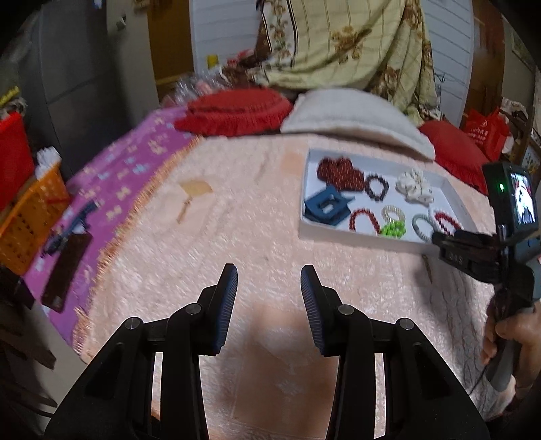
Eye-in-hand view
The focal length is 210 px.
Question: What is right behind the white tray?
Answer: a white cushion

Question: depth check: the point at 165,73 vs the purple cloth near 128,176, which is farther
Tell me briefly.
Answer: The point at 165,73 is further.

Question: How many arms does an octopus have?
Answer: eight

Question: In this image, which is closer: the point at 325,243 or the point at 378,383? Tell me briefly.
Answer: It looks like the point at 378,383 is nearer.

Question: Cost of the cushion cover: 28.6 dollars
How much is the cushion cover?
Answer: The cushion cover costs 28.6 dollars.

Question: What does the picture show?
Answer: A white tray of coloured bands and loops sits on a patterned cloth, with cushions behind it and black gripper fingers in front.

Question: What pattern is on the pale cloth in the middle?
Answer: a small floral print

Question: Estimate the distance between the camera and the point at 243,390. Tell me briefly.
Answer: Its depth is about 5.7 in.

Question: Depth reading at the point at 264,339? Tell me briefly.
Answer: Its depth is about 7.2 in.

